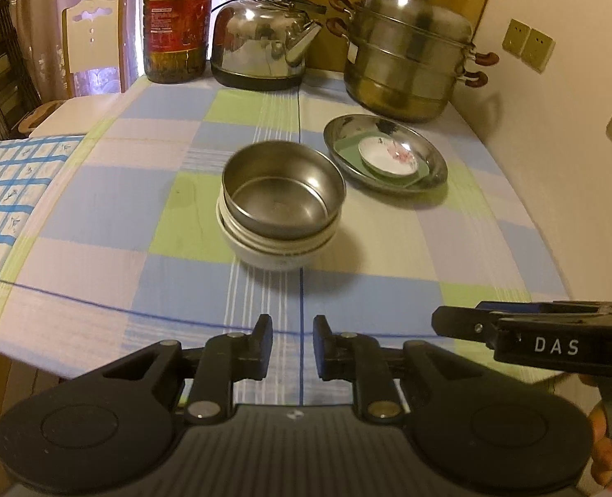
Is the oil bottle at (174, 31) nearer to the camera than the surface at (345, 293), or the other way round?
Should be the surface at (345, 293).

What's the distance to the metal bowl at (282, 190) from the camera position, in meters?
Close to 0.329 m.

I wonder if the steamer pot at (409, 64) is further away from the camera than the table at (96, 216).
Yes

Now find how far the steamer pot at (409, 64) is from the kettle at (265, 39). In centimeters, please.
Estimated: 29.9 cm.

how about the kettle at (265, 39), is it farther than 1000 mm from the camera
No

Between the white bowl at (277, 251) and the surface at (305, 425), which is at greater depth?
The white bowl at (277, 251) is more distant.

